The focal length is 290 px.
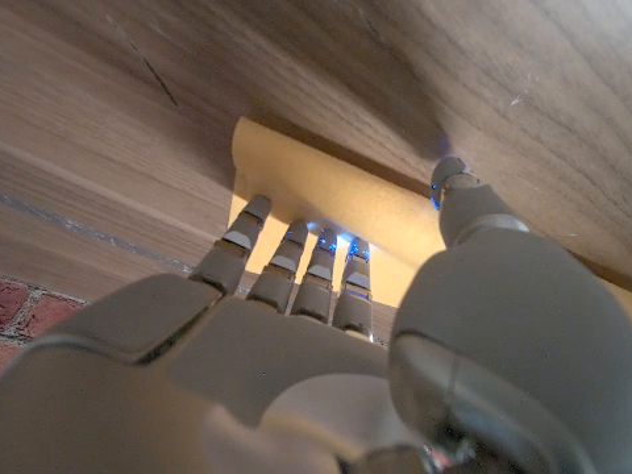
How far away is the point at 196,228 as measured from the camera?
237mm

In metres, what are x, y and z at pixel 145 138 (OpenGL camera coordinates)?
(-0.095, 0.051, -0.174)

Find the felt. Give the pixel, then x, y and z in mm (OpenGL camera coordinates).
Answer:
(341, 211), at (14, 12, -149)

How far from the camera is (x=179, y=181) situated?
0.644 feet

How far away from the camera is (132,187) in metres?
0.21

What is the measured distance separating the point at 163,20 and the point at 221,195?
0.310ft

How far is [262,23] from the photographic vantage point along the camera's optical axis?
11.4cm

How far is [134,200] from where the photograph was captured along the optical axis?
22.5 cm

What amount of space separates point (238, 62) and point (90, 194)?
174mm

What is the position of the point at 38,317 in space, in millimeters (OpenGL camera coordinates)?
(-398, -109, -446)

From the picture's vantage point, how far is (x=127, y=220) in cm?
25.1

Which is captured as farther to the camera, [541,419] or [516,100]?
[516,100]

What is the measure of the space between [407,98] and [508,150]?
2.11 inches

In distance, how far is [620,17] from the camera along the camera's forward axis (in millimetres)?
88

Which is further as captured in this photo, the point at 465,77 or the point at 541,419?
the point at 465,77

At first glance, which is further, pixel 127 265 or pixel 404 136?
pixel 127 265

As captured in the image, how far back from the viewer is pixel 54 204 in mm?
253

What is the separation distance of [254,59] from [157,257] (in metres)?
0.23
